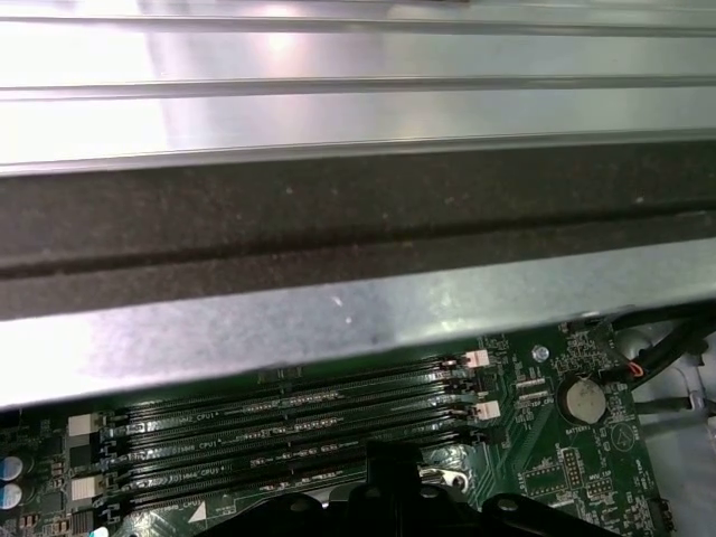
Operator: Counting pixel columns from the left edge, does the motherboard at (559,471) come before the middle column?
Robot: no
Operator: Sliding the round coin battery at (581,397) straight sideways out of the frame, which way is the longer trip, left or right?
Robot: left
